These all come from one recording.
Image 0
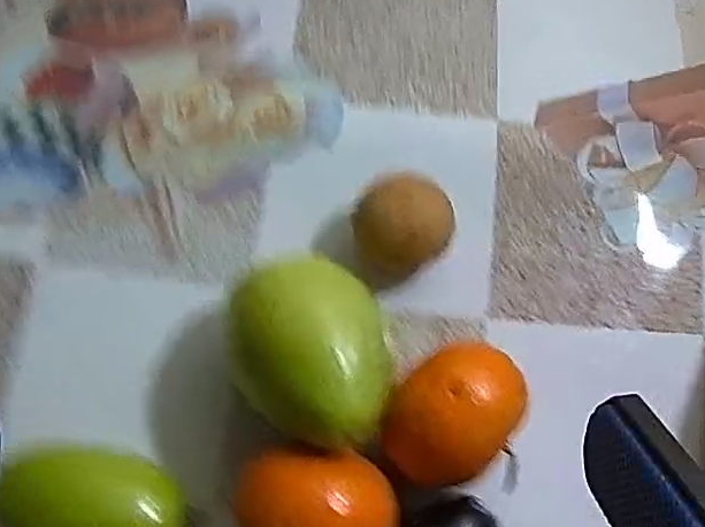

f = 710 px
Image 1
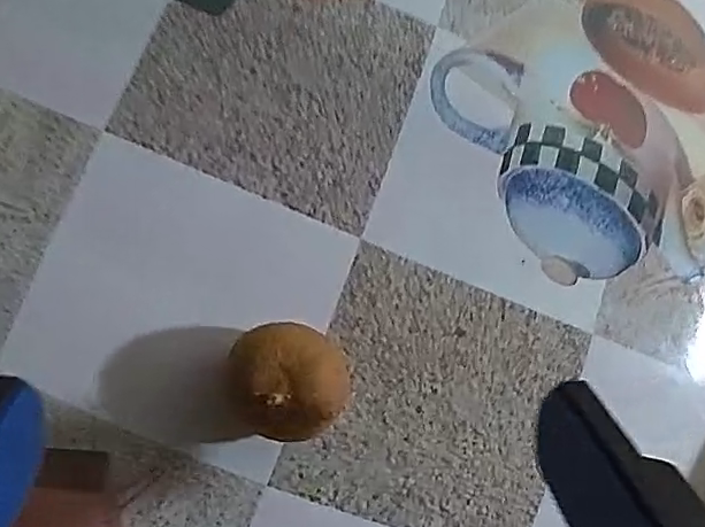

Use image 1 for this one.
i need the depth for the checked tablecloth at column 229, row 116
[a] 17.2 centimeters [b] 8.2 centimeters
a
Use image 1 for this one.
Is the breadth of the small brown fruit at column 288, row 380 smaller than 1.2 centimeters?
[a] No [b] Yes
a
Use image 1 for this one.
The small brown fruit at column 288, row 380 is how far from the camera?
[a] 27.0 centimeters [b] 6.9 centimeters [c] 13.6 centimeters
c
